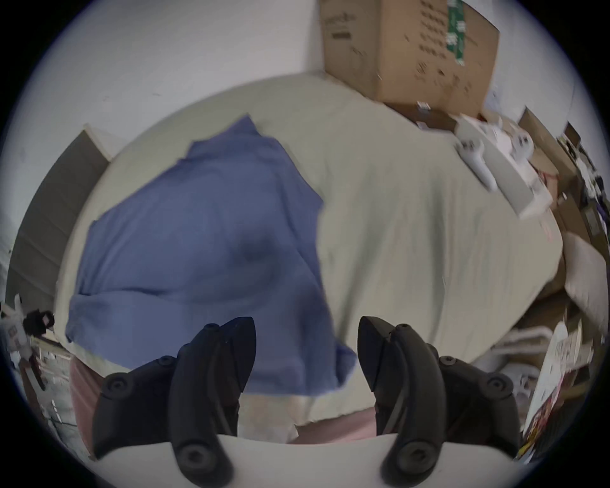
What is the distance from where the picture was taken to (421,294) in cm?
16.3

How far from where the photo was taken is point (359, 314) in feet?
0.534

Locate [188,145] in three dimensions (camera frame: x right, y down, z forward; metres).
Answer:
(-0.304, -0.259, 0.362)

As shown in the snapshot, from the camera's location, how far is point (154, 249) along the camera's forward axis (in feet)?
0.713

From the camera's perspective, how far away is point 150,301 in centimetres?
18.1

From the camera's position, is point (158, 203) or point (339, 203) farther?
point (158, 203)

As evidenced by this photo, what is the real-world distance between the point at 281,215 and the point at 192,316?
165 mm

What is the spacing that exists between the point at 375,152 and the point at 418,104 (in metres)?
0.400

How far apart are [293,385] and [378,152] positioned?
1.155ft

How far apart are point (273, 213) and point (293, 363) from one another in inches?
6.88

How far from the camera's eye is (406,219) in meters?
0.206

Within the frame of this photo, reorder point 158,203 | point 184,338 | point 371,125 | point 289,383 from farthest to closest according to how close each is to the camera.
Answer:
point 371,125 > point 158,203 > point 184,338 > point 289,383

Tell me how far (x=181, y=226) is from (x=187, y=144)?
1.005 feet

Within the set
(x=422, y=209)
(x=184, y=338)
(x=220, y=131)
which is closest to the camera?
(x=184, y=338)

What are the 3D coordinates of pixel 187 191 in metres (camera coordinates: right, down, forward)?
(-0.201, -0.090, 0.258)

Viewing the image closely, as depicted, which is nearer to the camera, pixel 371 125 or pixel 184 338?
pixel 184 338

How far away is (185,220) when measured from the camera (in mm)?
233

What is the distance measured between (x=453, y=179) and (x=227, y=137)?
45.8cm

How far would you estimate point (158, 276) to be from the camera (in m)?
0.198

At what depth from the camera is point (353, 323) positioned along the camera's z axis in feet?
0.522

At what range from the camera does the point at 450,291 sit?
6.25 inches

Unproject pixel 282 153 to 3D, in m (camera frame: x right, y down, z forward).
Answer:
(-0.037, -0.155, 0.282)

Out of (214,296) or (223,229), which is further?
(223,229)
